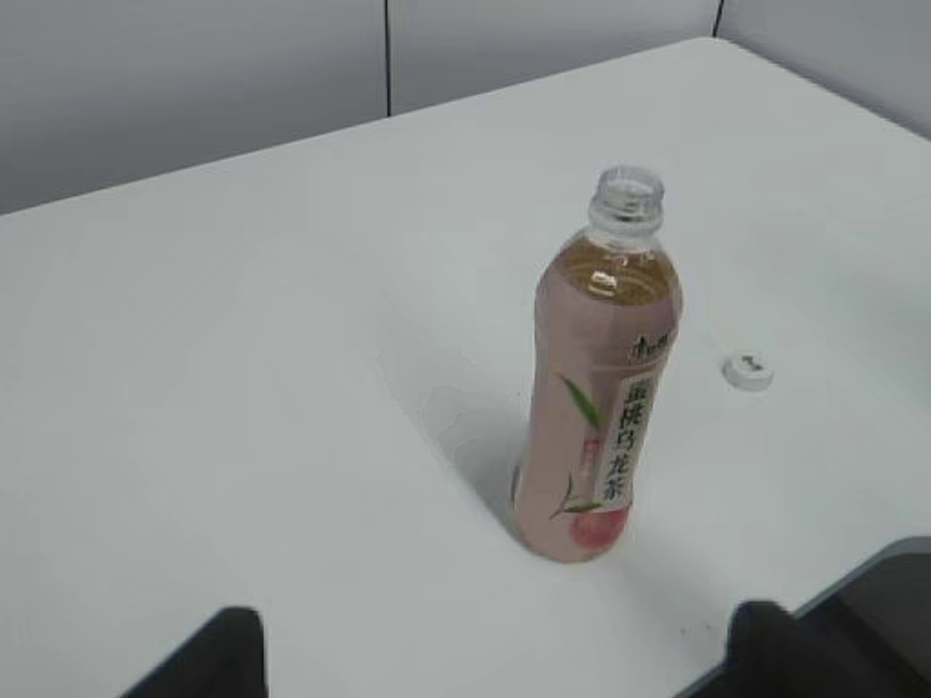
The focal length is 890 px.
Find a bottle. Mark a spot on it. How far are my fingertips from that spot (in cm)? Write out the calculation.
Where the fingertips would meet: pixel (496, 670), depth ≈ 12.0 cm
Bottle: pixel (608, 309), depth ≈ 35.4 cm
Ahead = object depth − fingertip depth = 35.4 − 12.0 = 23.4 cm
Right of the fingertips ≈ 5.0 cm
Down from the fingertips ≈ -7.4 cm
Straight-line distance = √(ahead² + right² + down²) = √(23.4² + 5.0² + (-7.4)²) = 25.0 cm
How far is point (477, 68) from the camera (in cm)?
86.9
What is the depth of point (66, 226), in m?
0.664
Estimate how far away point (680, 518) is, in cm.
48.6
